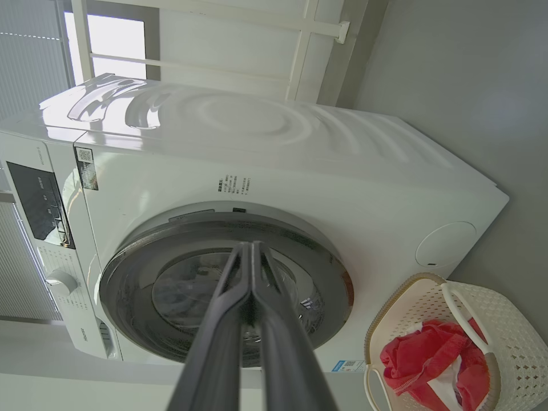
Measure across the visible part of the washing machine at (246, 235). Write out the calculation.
Physical span ≈ 76.1 cm
Edges: (16, 203), (456, 265)
Span in pixels = √((456 - 16)² + (265 - 203)²) = 444 px
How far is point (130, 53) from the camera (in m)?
1.130
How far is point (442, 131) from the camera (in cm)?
62.9
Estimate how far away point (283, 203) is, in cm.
43.1
